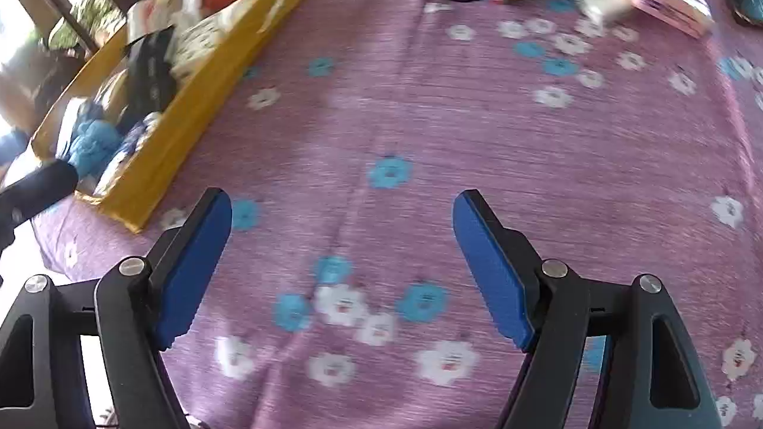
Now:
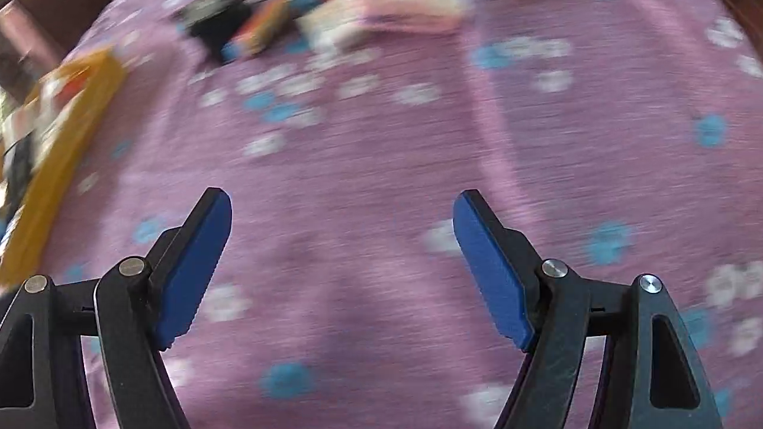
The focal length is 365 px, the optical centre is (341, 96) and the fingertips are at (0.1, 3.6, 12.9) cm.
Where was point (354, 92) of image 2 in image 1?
[628, 65]
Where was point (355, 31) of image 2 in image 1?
[626, 8]
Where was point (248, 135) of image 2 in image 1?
[523, 82]
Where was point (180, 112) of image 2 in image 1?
[414, 39]
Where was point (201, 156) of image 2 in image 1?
[463, 93]
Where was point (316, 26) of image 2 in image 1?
out of view
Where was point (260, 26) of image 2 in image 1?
out of view
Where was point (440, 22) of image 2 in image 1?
[694, 25]
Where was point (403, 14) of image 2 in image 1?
[672, 7]
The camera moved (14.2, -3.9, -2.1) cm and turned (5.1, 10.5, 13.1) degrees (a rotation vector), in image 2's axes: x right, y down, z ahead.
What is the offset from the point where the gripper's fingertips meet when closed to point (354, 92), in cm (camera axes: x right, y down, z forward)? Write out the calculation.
In image 1: (628, 65)
Lens distortion: too large to triangulate
Depth ≈ 24.7 cm
Right of the camera = (x − centre x) × depth ÷ focal length = (354 − 341) × 24.7 ÷ 365 = 0.9 cm
Down from the camera = (y − centre y) × depth ÷ focal length = (92 − 96) × 24.7 ÷ 365 = -0.3 cm
Offset = (right, down, depth) − fingertips = (0.9, -0.3, 24.7) − (0.1, 3.6, 12.9) = (0.8, -3.9, 11.8) cm
Is that point where the fingertips would close? no
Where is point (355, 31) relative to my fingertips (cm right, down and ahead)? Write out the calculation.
In image 1: (626, 8)
Lens distortion: too large to triangulate
Depth ≈ 27.0 cm
Right of the camera = (x − centre x) × depth ÷ focal length = (355 − 341) × 27.0 ÷ 365 = 1.0 cm
Down from the camera = (y − centre y) × depth ÷ focal length = (31 − 96) × 27.0 ÷ 365 = -4.8 cm
Offset = (right, down, depth) − fingertips = (1.0, -4.8, 27.0) − (0.1, 3.6, 12.9) = (0.9, -8.4, 14.1) cm
Is that point where the fingertips would close? no
